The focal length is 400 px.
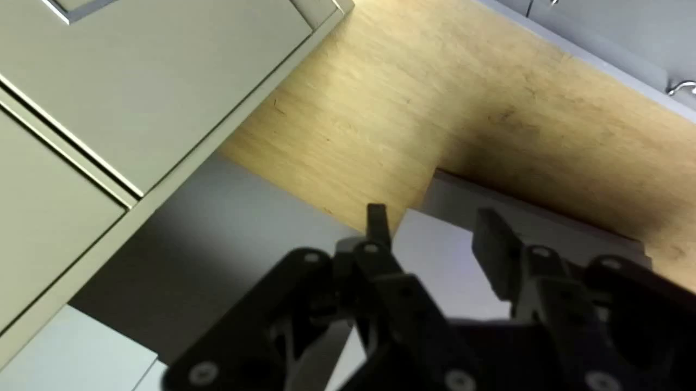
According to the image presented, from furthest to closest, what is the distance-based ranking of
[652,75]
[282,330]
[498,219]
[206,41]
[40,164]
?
[652,75], [206,41], [40,164], [498,219], [282,330]

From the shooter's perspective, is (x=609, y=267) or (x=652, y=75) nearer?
(x=609, y=267)

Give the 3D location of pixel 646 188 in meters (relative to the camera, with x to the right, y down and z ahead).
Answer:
(0.461, -0.014, 0.622)

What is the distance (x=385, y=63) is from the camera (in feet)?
2.11

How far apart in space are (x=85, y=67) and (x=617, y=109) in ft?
2.10

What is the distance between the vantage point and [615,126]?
573 mm

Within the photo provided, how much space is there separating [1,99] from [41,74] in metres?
0.04

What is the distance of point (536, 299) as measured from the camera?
0.10 m

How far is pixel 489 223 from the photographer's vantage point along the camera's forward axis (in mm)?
151

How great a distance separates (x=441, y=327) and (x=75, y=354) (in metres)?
0.91

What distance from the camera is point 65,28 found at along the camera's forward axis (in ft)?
1.13

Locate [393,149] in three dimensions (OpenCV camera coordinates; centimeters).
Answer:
(8.2, -9.1, 76.2)

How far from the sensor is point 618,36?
0.54m

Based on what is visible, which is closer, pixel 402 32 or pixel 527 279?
pixel 527 279

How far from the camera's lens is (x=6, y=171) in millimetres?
321

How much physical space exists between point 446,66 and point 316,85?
239 millimetres

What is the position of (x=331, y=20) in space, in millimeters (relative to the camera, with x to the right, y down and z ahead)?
(-27, -257, 579)

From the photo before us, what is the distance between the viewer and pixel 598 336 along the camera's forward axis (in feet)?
0.27

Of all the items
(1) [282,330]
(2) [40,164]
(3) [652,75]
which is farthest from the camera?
(3) [652,75]

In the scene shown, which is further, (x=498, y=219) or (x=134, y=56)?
(x=134, y=56)

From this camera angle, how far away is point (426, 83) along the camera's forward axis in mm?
639

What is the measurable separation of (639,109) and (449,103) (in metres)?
0.26

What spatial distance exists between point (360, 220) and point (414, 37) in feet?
1.55
